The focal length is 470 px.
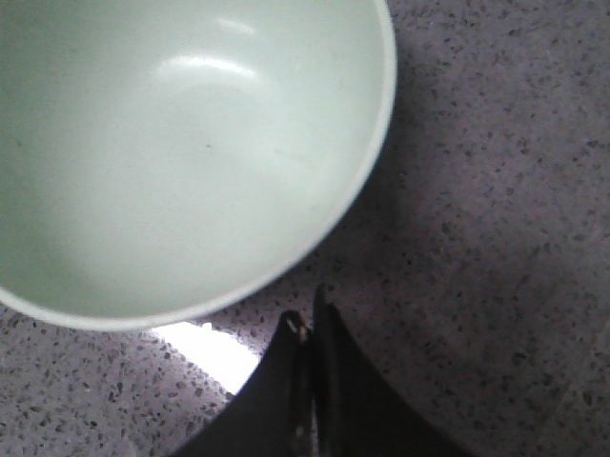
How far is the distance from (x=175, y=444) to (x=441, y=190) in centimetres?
12.3

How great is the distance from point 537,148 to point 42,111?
170mm

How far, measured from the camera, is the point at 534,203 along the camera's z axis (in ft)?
0.530

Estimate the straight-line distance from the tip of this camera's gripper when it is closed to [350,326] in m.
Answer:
0.043

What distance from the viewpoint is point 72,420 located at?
0.519 ft

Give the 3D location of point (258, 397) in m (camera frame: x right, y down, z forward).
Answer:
(-0.007, 0.029, 0.076)

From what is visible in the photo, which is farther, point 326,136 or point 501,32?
point 501,32

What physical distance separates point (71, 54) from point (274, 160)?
0.078 m

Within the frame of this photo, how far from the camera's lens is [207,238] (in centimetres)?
16.4

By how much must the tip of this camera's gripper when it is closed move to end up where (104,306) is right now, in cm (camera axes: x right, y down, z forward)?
(-5.3, -0.9, 0.3)

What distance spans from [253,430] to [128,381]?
109 mm

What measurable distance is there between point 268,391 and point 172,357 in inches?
3.66

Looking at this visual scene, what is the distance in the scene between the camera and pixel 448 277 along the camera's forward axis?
158 mm

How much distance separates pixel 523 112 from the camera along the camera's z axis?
17.1cm

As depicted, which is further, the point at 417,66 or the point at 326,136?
the point at 417,66

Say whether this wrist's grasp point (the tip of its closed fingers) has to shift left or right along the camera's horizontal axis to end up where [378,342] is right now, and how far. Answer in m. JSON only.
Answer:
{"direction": "right", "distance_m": 0.022}

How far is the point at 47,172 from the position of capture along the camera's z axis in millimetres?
157

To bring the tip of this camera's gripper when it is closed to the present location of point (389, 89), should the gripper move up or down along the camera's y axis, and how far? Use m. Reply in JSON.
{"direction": "up", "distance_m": 0.061}

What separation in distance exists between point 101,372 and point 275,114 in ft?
0.356

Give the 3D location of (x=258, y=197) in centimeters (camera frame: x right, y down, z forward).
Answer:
(-1.5, -0.7, 16.7)

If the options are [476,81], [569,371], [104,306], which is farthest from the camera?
[476,81]

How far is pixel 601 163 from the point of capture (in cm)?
16.3

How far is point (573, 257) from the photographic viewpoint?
156mm

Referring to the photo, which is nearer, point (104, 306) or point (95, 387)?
point (104, 306)

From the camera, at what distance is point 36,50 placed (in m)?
0.154

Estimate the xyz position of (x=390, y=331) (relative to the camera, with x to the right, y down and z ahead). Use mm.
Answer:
(29, 38, 155)

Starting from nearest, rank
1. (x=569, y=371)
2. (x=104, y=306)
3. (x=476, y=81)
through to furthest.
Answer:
(x=104, y=306), (x=569, y=371), (x=476, y=81)
